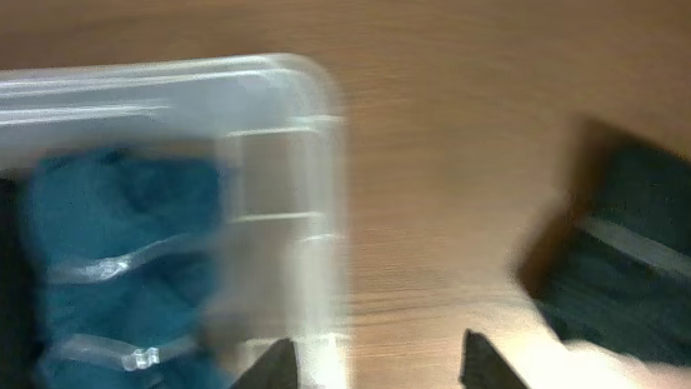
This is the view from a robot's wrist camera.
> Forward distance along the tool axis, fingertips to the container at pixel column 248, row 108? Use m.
0.26 metres
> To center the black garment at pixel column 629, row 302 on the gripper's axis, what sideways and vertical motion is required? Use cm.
20 centimetres right; 11 centimetres down
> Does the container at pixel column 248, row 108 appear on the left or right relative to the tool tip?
Left
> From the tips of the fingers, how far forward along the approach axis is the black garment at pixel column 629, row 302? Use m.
0.17 metres
